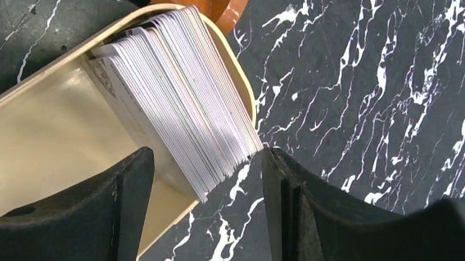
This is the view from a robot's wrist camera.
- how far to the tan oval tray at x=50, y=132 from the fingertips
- 8.8 centimeters.
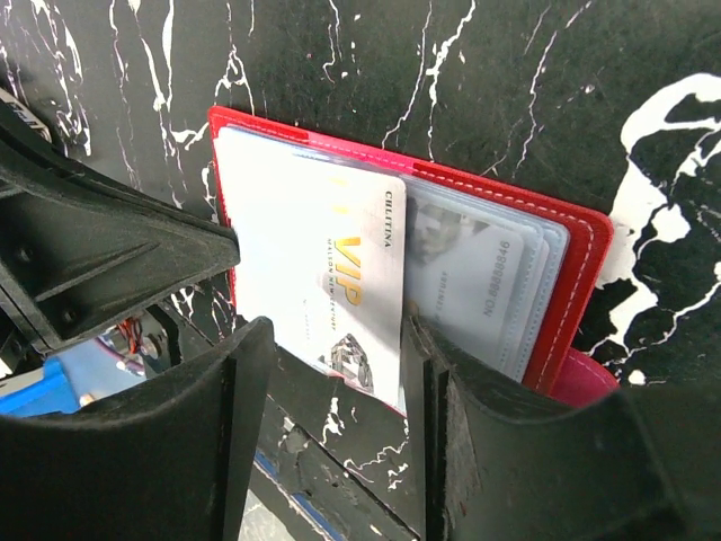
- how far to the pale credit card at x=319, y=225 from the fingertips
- 3.7 centimeters.
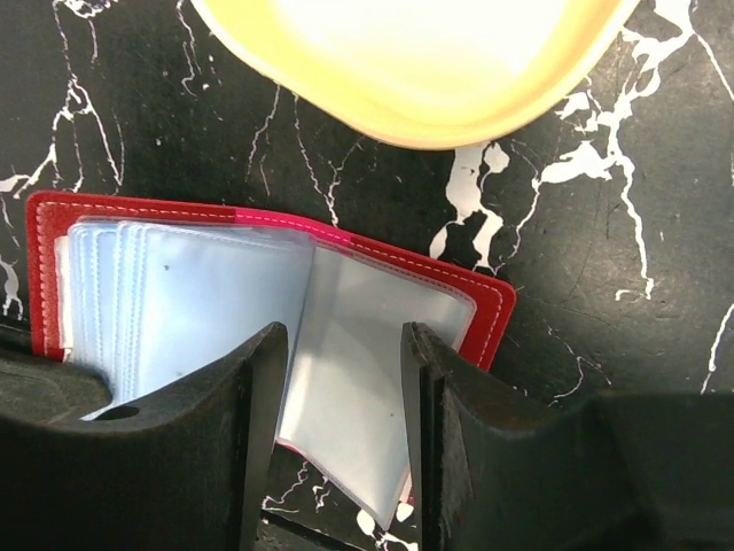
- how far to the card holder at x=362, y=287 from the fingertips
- 1.9 centimeters.
